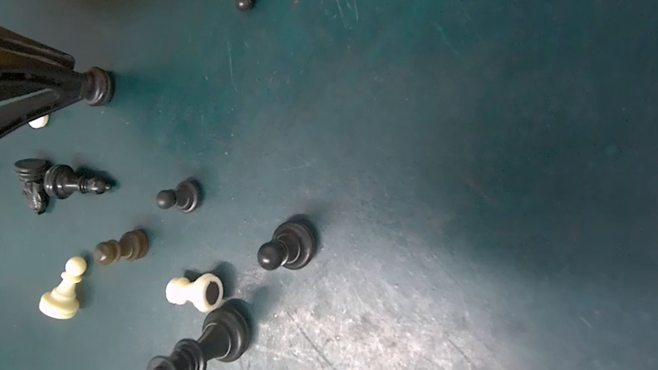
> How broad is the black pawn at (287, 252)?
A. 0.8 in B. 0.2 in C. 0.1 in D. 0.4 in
A
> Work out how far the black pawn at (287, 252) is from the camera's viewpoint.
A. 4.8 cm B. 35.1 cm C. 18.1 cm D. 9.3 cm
C
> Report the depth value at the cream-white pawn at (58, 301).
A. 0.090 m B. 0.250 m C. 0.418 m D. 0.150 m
B
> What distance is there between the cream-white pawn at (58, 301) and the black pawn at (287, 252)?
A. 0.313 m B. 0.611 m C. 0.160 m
C
